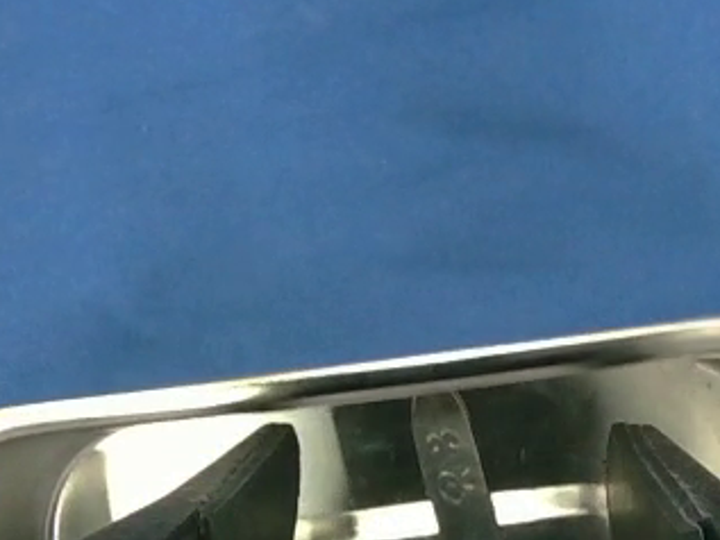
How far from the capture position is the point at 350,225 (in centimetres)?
17.1

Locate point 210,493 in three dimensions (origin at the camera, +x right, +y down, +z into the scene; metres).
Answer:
(-0.018, 0.028, 0.112)

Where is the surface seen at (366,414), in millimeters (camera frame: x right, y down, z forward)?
(2, 27, 170)

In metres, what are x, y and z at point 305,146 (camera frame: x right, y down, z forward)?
(-0.010, -0.023, 0.173)

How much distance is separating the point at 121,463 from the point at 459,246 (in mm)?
76

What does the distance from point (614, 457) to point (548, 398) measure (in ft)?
0.099

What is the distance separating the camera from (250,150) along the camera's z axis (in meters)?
0.175

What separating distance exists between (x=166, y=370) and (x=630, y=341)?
9.2cm

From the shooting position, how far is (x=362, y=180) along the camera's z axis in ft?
0.562

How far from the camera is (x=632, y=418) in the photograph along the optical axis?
0.163 m

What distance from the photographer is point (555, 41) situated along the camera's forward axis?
0.546ft

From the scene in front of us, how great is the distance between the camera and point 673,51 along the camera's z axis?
6.42 inches

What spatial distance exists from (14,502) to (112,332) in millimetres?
35

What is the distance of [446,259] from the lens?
0.553 feet

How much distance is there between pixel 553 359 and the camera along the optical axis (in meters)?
0.126

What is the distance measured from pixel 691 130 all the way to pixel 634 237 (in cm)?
2.3

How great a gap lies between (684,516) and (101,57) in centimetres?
13.6

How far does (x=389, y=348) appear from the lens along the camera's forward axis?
170mm
